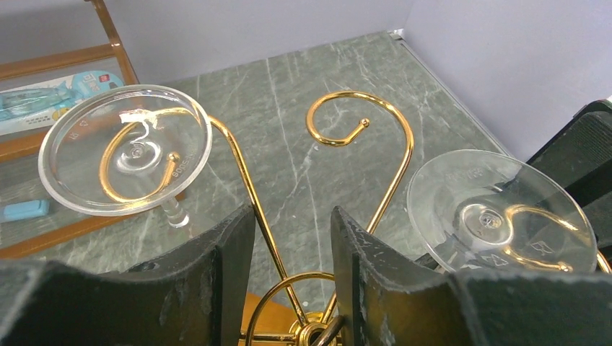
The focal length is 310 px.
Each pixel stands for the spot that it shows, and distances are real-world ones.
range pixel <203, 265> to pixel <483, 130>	69.9 cm
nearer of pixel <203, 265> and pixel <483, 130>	pixel <203, 265>
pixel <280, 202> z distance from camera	50.4 cm
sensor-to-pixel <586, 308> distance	3.2 cm
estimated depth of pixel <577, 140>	14.7 cm
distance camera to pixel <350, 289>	9.7 cm
